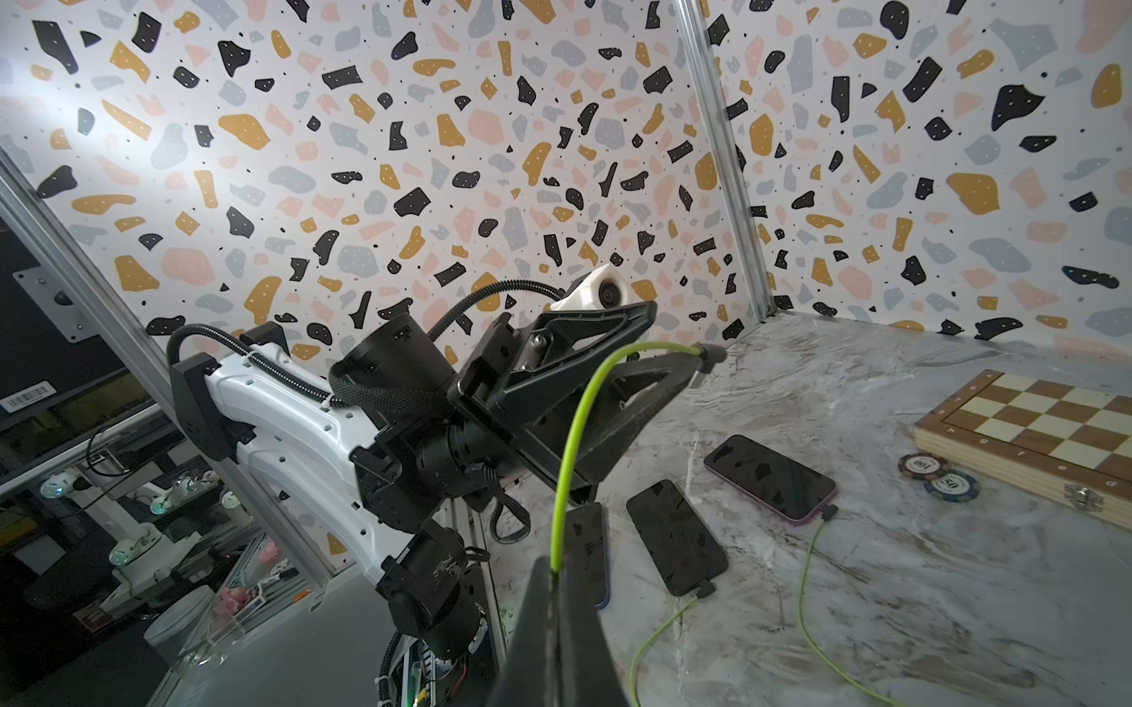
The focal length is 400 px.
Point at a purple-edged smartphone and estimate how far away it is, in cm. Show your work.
Location: (784, 484)
Endpoints: (723, 443), (820, 507)
Size in the image = √((820 − 723)² + (507 − 443)²) = 116 px
Physical size ≈ 13.8 cm
Depth = focal length × physical size / size in the image = 400 × 13.8 / 116 = 47.6 cm
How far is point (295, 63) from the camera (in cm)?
59.2
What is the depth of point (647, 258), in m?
0.806
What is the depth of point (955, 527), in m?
0.359
